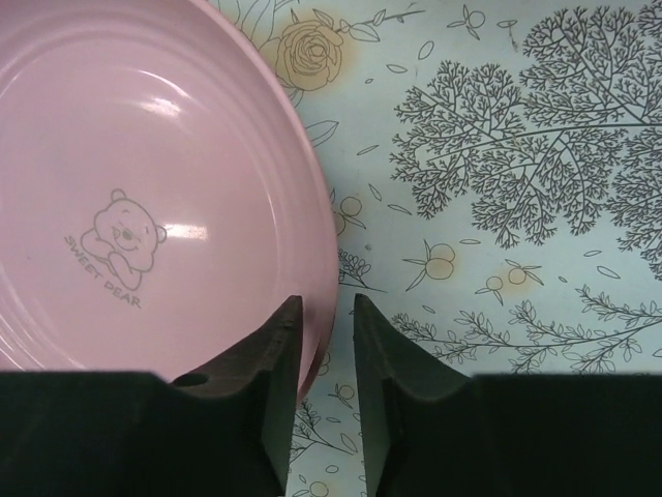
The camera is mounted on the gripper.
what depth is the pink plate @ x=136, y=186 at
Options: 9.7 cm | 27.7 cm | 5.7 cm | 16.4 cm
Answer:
16.4 cm
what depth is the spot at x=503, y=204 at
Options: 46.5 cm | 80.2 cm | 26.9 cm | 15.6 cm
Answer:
15.6 cm
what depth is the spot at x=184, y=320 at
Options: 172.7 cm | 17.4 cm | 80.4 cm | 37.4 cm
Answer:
17.4 cm
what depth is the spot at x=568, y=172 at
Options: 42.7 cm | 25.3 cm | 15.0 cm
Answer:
15.0 cm
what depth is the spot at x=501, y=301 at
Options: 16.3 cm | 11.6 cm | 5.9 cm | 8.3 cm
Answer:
16.3 cm
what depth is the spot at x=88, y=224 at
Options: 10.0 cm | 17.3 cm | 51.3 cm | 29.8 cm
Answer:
17.3 cm
